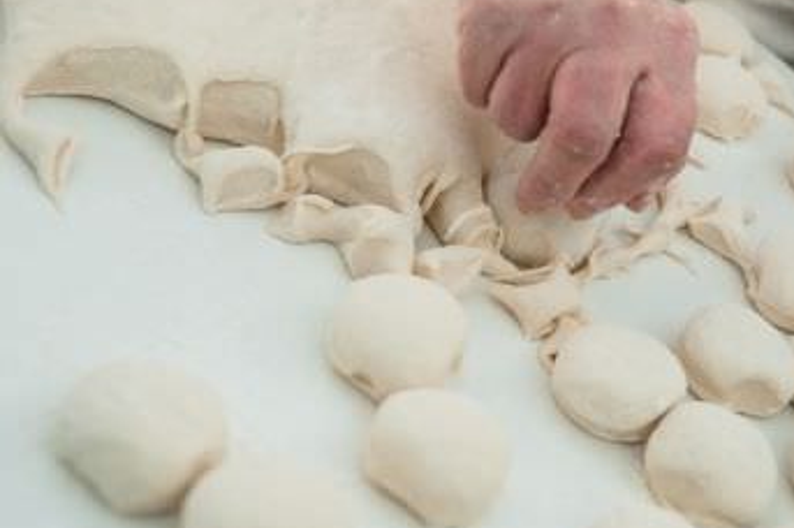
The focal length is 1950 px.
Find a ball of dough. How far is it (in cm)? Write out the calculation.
Pixel: (140, 434)
Edges: (54, 436), (225, 431)
Span in the image = √((225 − 54)² + (436 − 431)²) = 171 px
Actual span ≈ 6.5 cm
Distance from the camera = focal length × actual span ÷ span in the image = 1950 × 6.5 ÷ 171 = 74.1 cm
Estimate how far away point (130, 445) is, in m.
0.732
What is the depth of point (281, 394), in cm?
79.8
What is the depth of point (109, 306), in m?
0.795
